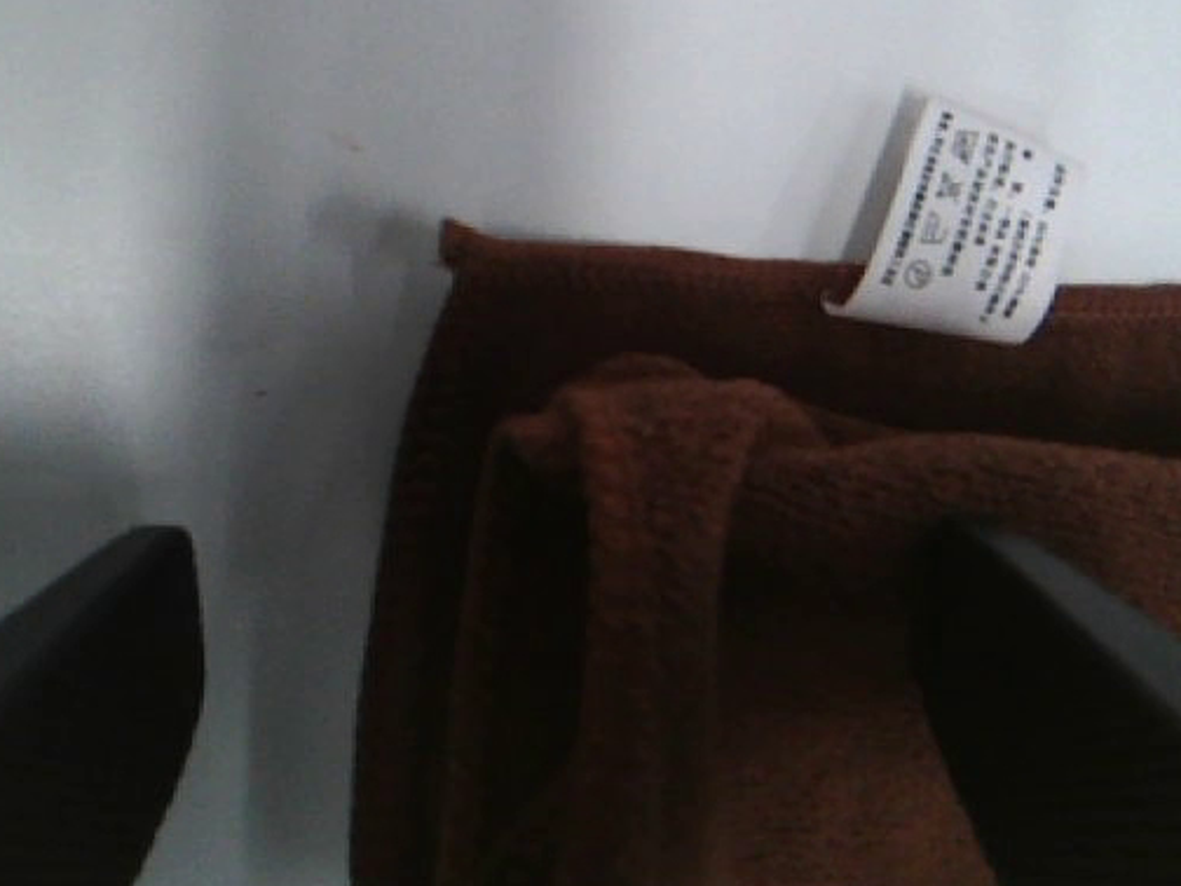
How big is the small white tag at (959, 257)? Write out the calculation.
Real size: about 3.0 cm
Edges: (923, 330), (1020, 135)
Apparent size = sqrt((1020 - 923)^2 + (330 - 135)^2) = 218 px
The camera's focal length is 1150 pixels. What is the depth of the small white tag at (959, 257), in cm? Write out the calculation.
Distance from the camera = focal length * real size / apparent size = 1150 * 3.0 / 218 = 15.8 cm
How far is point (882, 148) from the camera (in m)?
0.158
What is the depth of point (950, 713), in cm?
11.6
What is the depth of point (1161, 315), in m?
0.170
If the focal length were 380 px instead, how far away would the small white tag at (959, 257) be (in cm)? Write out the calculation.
Distance from the camera = focal length * real size / apparent size = 380 * 3.0 / 218 = 5.2 cm
